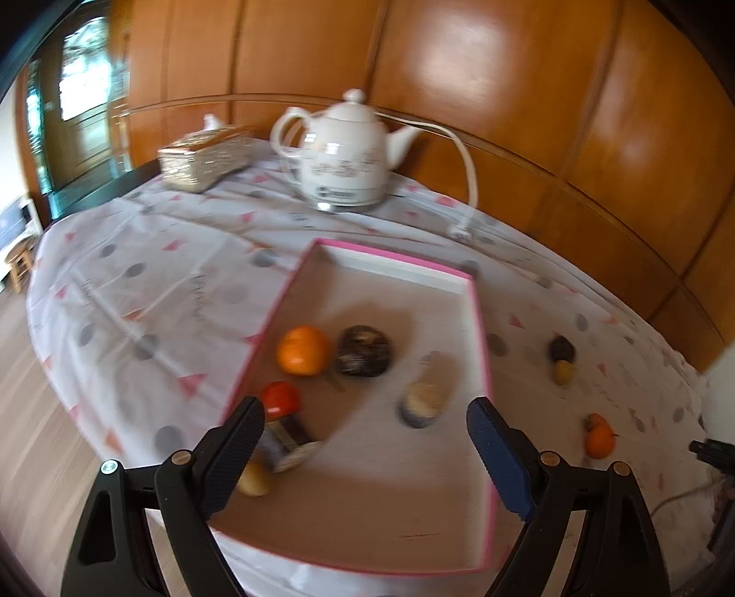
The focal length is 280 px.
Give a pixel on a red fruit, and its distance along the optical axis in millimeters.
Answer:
(281,399), 183 millimeters

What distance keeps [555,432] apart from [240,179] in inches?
24.96

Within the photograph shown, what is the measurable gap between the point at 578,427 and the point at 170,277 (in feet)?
1.652

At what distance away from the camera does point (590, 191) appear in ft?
1.121

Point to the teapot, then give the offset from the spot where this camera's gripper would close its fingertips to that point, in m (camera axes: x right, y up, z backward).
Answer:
(342, 152), offset (-0.032, 0.274, -0.221)

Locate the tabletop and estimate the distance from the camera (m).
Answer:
[137,285], 0.256 m

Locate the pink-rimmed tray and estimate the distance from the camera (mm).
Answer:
(477,321), 264 mm

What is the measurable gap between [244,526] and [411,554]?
0.114 meters

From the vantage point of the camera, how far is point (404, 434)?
8.04 inches

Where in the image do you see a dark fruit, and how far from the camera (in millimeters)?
(363,351), 220 millimeters

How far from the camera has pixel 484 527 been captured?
139mm

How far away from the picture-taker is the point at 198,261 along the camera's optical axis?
29.6cm

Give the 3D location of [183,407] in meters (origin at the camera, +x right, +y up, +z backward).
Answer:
(-0.144, -0.069, -0.183)

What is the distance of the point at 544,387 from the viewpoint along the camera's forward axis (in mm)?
263

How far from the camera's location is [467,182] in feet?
1.470

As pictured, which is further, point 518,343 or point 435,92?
point 435,92

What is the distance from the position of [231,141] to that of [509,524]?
2.246ft

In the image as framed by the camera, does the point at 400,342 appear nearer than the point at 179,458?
No

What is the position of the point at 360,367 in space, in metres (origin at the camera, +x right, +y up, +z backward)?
(-0.003, -0.037, -0.219)

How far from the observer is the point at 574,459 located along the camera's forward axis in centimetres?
20.7

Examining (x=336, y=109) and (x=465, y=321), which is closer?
(x=465, y=321)

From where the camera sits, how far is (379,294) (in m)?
0.303
